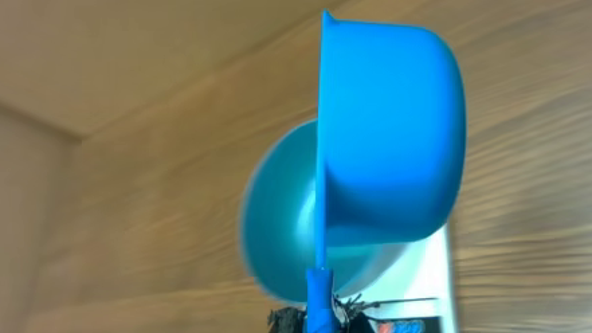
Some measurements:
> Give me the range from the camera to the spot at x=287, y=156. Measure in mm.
Estimated at 437 mm.
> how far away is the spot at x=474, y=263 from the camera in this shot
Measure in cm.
Around 36.8 cm.
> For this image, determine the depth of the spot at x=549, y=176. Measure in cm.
The camera is 35.3 cm from the spot at x=549, y=176.
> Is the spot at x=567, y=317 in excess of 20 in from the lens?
no
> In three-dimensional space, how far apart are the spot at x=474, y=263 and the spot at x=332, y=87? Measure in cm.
Just about 32.2 cm.
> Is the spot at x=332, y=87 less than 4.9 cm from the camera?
no
